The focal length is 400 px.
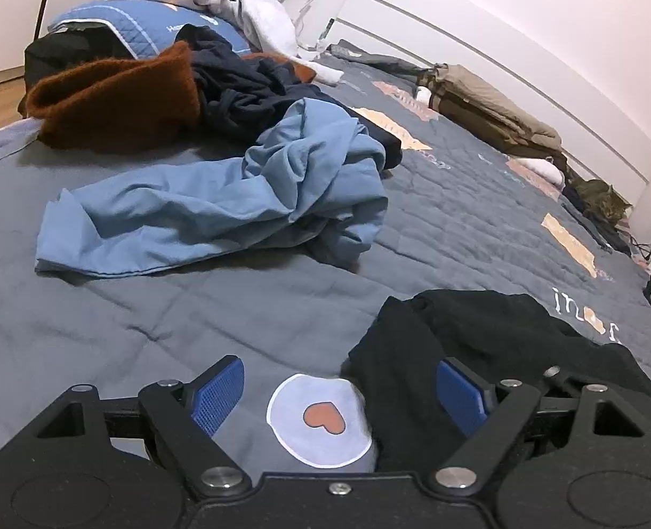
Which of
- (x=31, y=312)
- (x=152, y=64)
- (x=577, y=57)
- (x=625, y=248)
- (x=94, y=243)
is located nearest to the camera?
(x=31, y=312)

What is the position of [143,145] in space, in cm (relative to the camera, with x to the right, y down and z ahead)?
(-18.7, -12.1, 36.6)

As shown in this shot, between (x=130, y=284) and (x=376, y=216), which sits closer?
(x=130, y=284)

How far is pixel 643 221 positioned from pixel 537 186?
1.087 m

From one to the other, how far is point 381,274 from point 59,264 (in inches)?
11.28

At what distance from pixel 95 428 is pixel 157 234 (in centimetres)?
21.6

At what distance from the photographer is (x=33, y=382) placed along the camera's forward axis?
166 millimetres

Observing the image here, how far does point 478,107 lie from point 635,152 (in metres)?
0.997

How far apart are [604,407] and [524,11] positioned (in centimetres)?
194.3

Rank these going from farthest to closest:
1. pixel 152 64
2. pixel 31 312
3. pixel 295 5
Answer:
pixel 295 5, pixel 152 64, pixel 31 312

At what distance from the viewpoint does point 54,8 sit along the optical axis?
1.173m

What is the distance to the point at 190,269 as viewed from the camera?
0.281 metres

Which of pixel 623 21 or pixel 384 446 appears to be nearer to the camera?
pixel 384 446

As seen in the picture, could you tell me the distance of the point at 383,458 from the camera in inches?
8.27

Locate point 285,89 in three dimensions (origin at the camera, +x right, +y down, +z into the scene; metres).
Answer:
(-0.045, -0.194, 0.411)

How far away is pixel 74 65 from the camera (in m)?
0.620

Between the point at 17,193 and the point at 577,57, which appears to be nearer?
the point at 17,193

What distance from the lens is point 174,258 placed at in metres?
0.267

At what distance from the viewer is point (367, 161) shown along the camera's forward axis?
0.340 m

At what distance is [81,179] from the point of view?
29.9 centimetres

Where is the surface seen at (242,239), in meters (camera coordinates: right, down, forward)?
(-0.062, -0.018, 0.293)

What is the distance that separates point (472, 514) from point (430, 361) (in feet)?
0.789

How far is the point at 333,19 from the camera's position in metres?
1.589
